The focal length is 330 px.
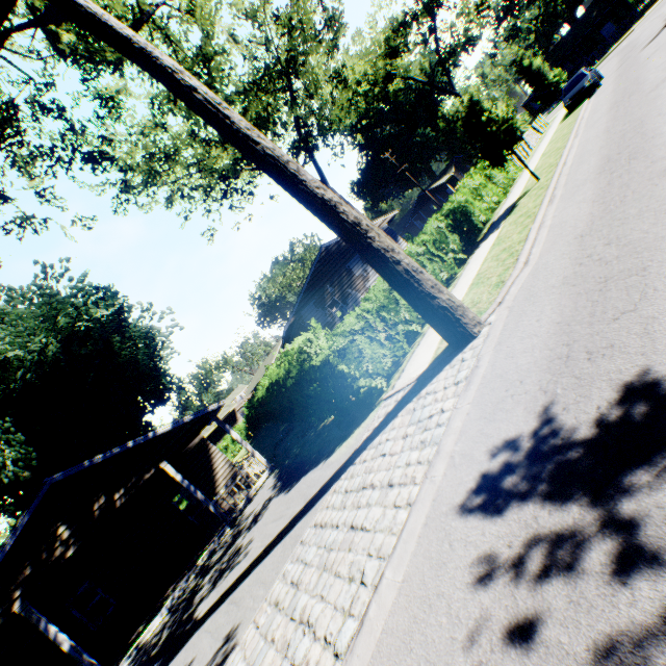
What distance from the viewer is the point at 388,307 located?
10742 millimetres

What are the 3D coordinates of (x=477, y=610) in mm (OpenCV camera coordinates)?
(1205, 2318, 2783)

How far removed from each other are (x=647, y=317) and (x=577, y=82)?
2775cm

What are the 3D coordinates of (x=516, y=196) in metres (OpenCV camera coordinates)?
(8.59, -6.40, 15.57)

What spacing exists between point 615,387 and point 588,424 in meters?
0.47

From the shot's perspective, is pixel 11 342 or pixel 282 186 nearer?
pixel 282 186

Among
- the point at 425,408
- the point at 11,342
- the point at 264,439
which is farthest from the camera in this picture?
the point at 264,439

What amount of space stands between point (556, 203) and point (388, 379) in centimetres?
722

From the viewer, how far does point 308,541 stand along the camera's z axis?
20.8 feet

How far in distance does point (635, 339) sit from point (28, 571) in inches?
622

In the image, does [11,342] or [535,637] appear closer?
[535,637]

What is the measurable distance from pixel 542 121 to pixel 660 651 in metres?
38.5

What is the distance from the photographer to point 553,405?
381 cm

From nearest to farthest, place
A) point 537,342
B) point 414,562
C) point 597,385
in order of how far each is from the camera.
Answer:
1. point 597,385
2. point 414,562
3. point 537,342

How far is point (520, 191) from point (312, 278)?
13.7m

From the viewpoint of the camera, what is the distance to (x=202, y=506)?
2531 centimetres

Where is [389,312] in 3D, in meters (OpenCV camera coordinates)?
(1.85, -0.66, 10.85)

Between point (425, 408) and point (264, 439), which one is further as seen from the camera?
point (264, 439)

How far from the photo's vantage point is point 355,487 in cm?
636

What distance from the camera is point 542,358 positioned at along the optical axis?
4648 millimetres

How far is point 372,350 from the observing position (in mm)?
9828

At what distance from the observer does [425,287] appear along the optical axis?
7.13 metres

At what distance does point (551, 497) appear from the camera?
2.99 metres
